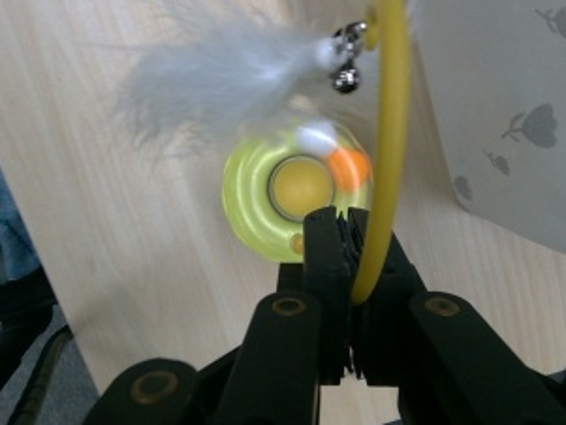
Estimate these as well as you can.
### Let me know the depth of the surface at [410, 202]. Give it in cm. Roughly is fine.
Approximately 30 cm

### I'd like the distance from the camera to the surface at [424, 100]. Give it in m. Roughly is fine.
Approximately 0.28 m

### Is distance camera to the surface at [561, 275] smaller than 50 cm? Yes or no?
Yes

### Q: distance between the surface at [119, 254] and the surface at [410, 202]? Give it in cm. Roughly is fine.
Approximately 21 cm

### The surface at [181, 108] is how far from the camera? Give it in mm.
Approximately 280 mm

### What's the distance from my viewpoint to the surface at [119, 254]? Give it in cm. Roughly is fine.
Approximately 30 cm

